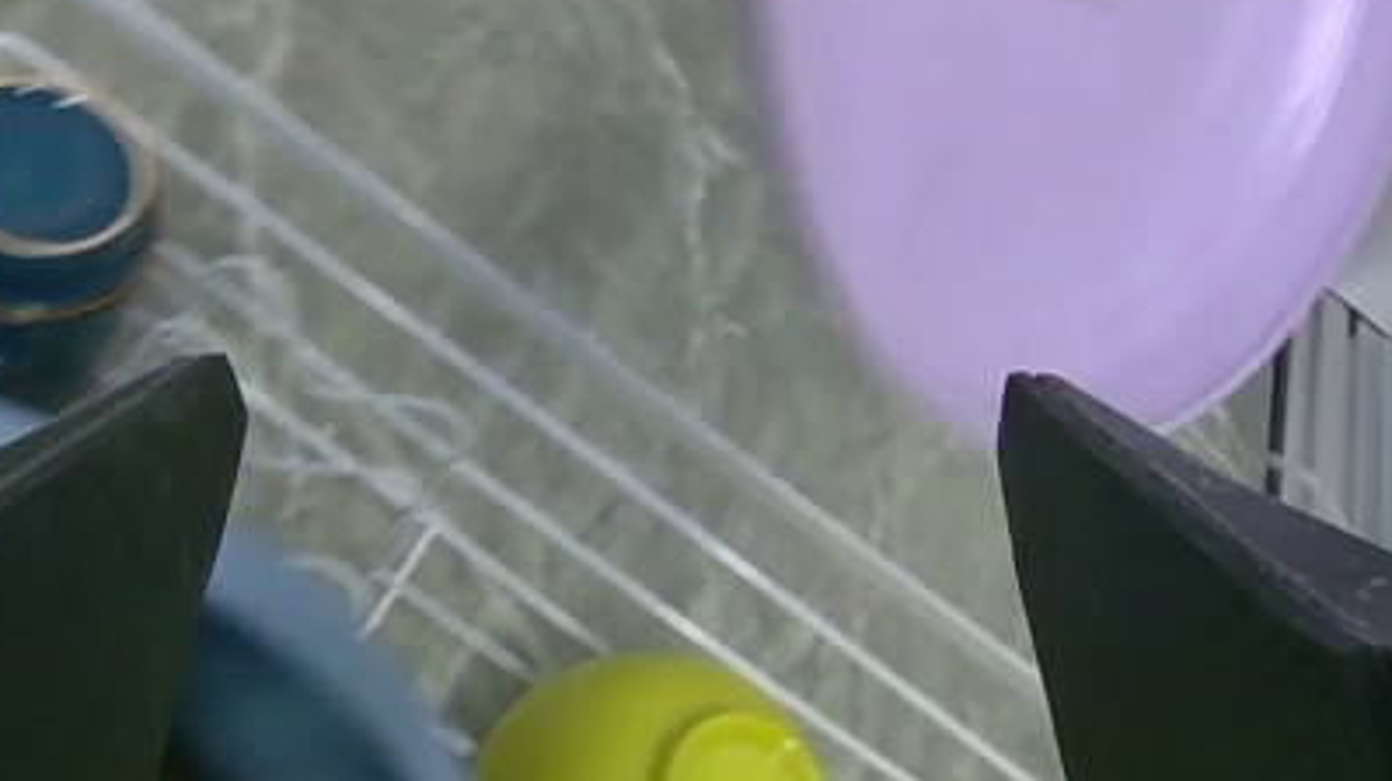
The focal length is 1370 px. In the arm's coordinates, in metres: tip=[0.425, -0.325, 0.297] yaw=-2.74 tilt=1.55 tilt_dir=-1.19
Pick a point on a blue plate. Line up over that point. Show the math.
Blue plate: at (305, 733)
Where the gripper would land: (369, 650)
Offset right in the picture ≈ -0.007 m
Offset up in the picture ≈ -0.013 m
Picture right, in the arm's axes = (cos(yaw), sin(yaw)) = (cos(-2.74), sin(-2.74)) = (-0.920, -0.391)
Picture up, in the arm's axes = (-sin(yaw), cos(yaw)) = (0.391, -0.920)
Move = offset right × picture right + offset up × picture up = -0.007 × (-0.920, -0.391) + (-0.013) × (0.391, -0.920) = (0.001, 0.015) m
Target = tip + move = (0.425, -0.325) + (0.001, 0.015) = (0.426, -0.310) m
Distance to move = √(0.001² + 0.015²) = 0.015 m
Already lined up (within 0.02 m)? 0.015 < 0.02, so yes
